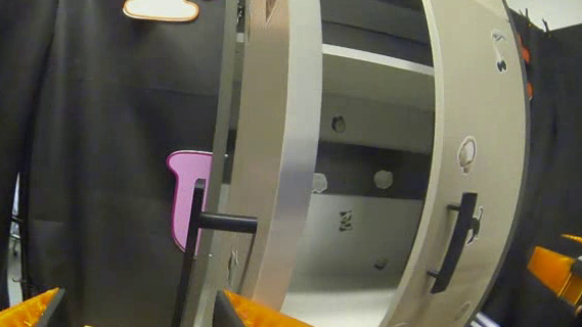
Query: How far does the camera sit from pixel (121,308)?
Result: approx. 68.5 centimeters
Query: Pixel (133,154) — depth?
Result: approx. 66.2 centimeters
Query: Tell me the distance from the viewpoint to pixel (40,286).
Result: approx. 54.7 centimeters
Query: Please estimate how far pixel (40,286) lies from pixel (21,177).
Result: approx. 31.3 centimeters
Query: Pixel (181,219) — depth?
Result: approx. 68.8 centimeters
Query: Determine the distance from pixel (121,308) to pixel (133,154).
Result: approx. 46.2 centimeters
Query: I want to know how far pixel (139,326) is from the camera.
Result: approx. 69.9 centimeters
